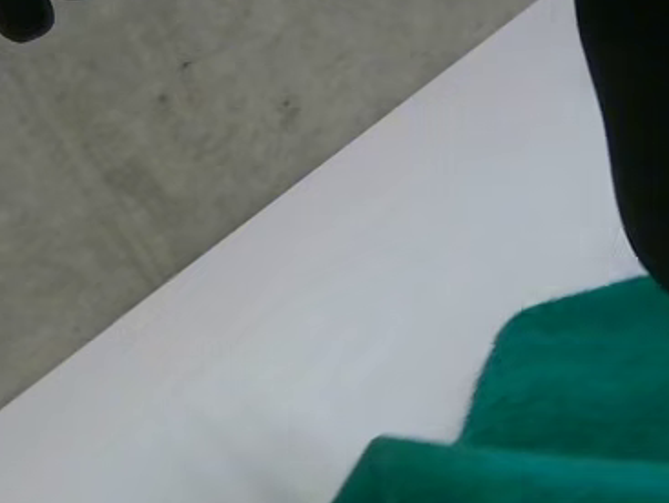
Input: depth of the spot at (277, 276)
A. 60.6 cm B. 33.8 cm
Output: A.
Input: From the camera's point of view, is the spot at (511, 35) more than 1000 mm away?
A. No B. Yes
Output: A.
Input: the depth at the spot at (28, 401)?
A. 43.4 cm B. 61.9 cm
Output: B.
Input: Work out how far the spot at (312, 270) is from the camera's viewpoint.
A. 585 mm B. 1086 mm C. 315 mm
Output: A.
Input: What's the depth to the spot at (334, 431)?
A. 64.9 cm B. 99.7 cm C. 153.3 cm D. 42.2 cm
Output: D.
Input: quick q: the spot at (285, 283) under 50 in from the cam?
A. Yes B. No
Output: A.
